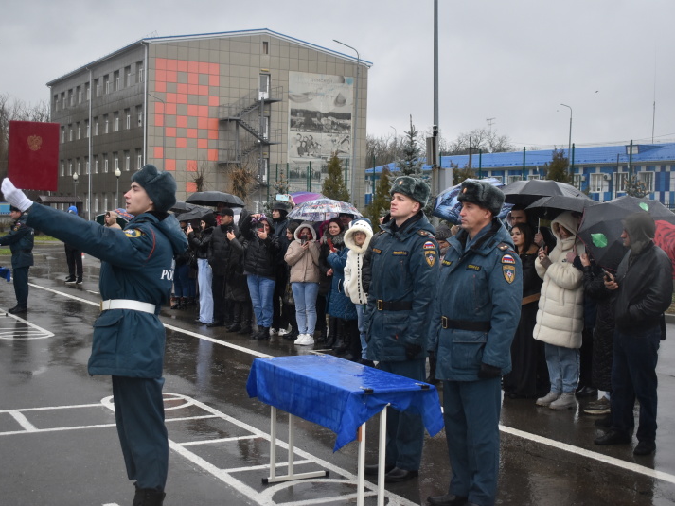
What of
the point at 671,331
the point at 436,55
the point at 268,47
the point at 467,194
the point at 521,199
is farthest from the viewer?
the point at 268,47

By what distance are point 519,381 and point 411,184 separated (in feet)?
13.0

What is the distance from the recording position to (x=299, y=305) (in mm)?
13822

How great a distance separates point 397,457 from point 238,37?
5643 centimetres

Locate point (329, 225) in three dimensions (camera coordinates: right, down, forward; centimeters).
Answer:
(-12, -42, 1319)

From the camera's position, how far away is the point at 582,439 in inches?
322

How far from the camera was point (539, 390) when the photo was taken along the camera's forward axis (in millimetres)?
10216

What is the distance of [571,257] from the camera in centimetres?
941

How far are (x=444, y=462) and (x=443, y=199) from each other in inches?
186

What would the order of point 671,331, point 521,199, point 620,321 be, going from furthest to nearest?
point 671,331
point 521,199
point 620,321

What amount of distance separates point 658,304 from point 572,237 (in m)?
2.11

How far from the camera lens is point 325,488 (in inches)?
256

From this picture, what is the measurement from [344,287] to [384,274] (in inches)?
183

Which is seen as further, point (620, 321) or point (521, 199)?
point (521, 199)

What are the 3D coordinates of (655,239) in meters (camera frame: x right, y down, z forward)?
(3.00, -0.13, 8.13)

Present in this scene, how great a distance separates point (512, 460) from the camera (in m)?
7.35

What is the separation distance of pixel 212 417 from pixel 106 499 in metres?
2.62

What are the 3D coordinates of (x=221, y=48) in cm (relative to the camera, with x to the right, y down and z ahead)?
(-816, -1432, 5994)

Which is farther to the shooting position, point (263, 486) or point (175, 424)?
point (175, 424)

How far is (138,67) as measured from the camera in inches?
2435

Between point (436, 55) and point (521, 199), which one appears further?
point (436, 55)

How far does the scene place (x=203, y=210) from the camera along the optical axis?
711 inches

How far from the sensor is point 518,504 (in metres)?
6.21
